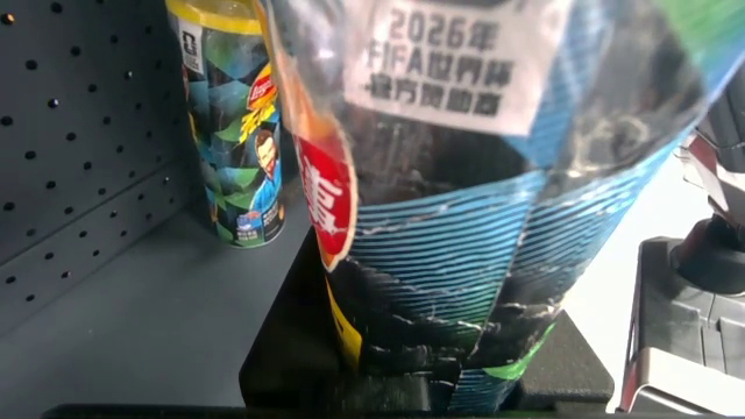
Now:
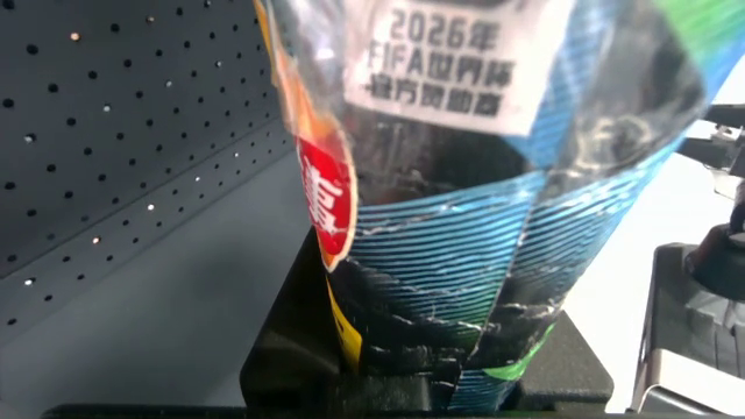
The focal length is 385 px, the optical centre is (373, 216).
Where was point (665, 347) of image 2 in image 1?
[653, 345]
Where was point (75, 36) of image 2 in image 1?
[10, 18]
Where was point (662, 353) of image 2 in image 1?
[651, 351]
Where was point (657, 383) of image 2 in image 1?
[647, 383]
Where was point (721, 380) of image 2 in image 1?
[709, 376]
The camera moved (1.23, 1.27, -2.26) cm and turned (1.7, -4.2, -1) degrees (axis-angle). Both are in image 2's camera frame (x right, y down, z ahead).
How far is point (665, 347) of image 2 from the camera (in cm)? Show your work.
Same point in image 1: (653, 345)
Lens distortion: small
Without the rotation = (653, 345) rotated by (-1.7, 4.2, 1) degrees = (700, 371)
Shift in x = 700 - 665 = 35 px
Pixels from centre = 700 - 373 = 327 px
Depth = (focal length · move right - pixels from centre · move ahead) / shift = (385 · 1.23 - 327 · (-2.26)) / 35 = (473.55 - (-739.02)) / 35 = 1212.57 / 35 = 34.6 cm
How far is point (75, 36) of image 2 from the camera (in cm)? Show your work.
Same point in image 1: (10, 18)
Lens distortion: small
Without the rotation = (10, 18) rotated by (-1.7, 4.2, 1) degrees = (68, 38)
Shift in x = 68 - 75 = -7 px, too small to triangulate
Depth ≈ 23.9 cm
